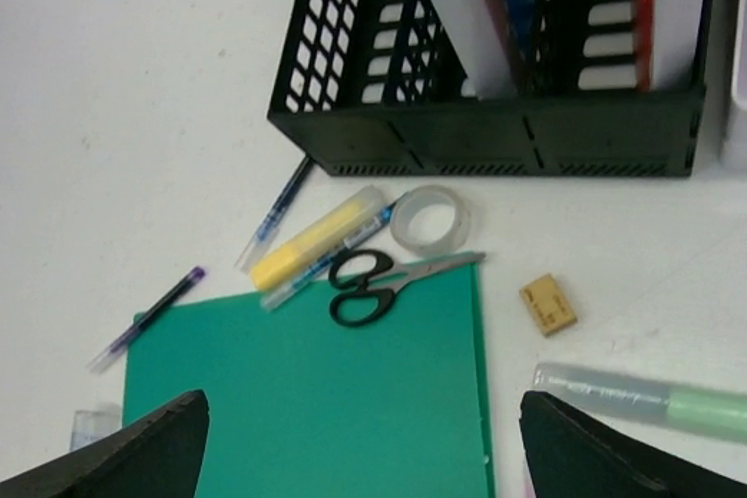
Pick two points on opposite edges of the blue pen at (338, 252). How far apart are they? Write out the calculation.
Real span ≈ 12.0 cm
Edge pixels: (263, 307), (391, 214)
Apparent span = √((391 - 263)² + (307 - 214)²) = 158 px
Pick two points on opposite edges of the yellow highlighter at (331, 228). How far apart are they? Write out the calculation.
Real span ≈ 11.8 cm
Edge pixels: (253, 284), (381, 194)
Apparent span = √((381 - 253)² + (284 - 194)²) = 156 px
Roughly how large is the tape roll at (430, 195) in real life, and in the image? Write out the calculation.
Real span ≈ 4.7 cm
Edge pixels: (415, 253), (446, 190)
Apparent span = √((446 - 415)² + (253 - 190)²) = 70 px
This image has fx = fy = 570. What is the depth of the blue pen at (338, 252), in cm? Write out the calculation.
Depth = focal length · real span / apparent span = 570 · 12.0 / 158 = 43.3 cm
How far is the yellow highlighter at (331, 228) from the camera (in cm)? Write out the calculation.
Depth = focal length · real span / apparent span = 570 · 11.8 / 156 = 43.1 cm
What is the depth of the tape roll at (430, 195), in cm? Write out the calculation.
Depth = focal length · real span / apparent span = 570 · 4.7 / 70 = 38.3 cm
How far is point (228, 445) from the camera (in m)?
0.425
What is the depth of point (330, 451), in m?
0.387
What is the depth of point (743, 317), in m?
0.303
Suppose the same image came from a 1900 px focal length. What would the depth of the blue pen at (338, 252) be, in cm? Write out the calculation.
Depth = focal length · real span / apparent span = 1900 · 12.0 / 158 = 144.3 cm
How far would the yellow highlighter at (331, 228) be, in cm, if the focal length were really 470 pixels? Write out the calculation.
Depth = focal length · real span / apparent span = 470 · 11.8 / 156 = 35.6 cm
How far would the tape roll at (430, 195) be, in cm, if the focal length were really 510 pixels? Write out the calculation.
Depth = focal length · real span / apparent span = 510 · 4.7 / 70 = 34.2 cm
